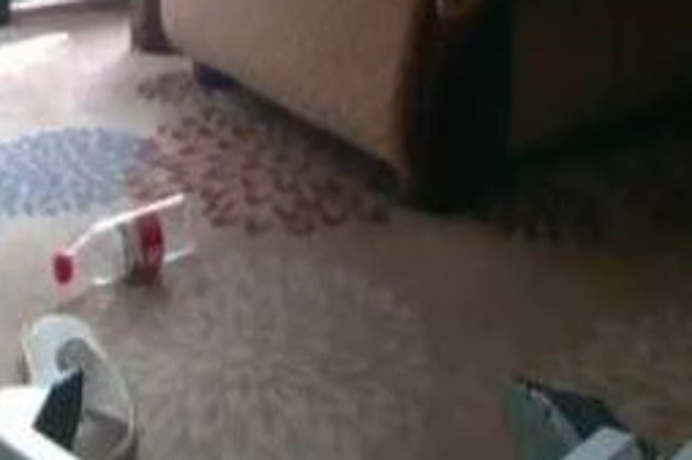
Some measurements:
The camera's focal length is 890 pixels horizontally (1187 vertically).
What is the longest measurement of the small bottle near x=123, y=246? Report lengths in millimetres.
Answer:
Estimated 207 mm.
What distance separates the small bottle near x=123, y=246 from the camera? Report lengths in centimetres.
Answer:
Around 119.3 cm.
